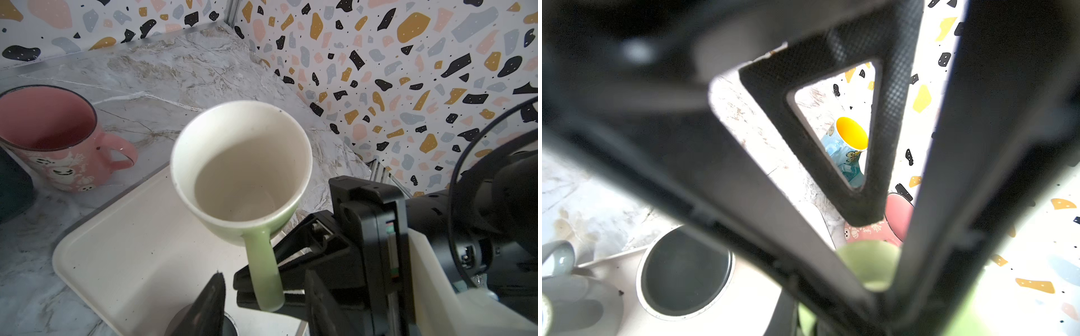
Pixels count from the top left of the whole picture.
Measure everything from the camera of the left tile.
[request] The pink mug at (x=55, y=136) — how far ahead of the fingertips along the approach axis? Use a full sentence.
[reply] Along the tool axis, the pink mug at (x=55, y=136) sits beyond the tool tip by 20.0 cm.
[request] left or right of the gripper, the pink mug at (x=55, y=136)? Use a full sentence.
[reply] The pink mug at (x=55, y=136) is positioned to the gripper's left.
